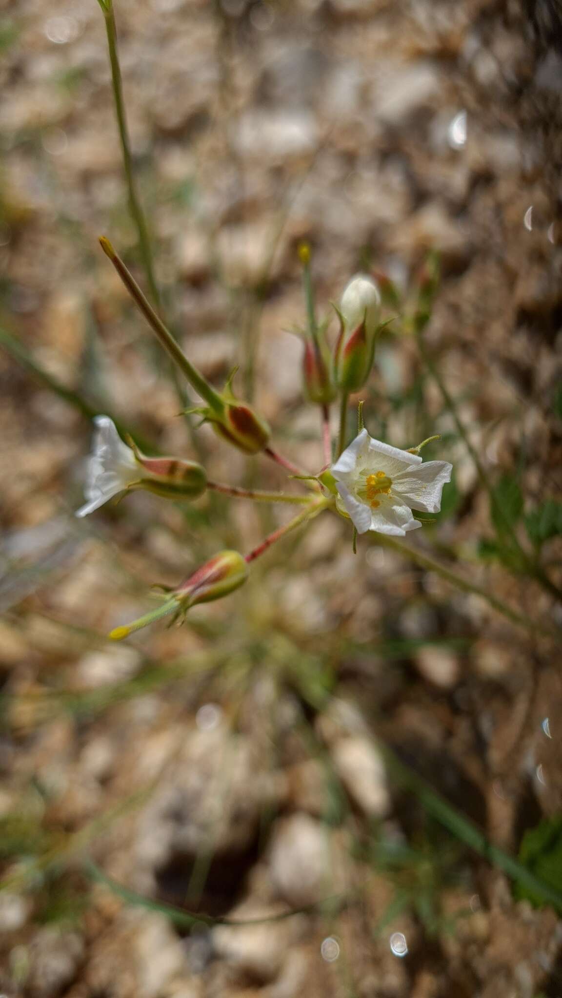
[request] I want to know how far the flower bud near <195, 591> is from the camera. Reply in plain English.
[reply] Estimated at 10.3 cm.
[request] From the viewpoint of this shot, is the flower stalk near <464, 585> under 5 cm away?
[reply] no
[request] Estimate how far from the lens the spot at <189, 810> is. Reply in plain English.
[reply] It's 16.8 cm away.
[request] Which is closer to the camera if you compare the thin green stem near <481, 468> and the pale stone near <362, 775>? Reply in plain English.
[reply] The closer one is the thin green stem.
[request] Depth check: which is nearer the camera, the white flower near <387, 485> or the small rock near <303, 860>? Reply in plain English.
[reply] The white flower is closest.
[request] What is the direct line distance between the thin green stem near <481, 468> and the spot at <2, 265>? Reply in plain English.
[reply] Roughly 15.6 cm in a straight line.
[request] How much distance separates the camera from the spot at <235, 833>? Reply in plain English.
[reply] Its depth is about 16.6 cm.
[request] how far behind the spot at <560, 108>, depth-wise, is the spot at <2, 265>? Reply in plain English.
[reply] Approximately 9.8 cm.
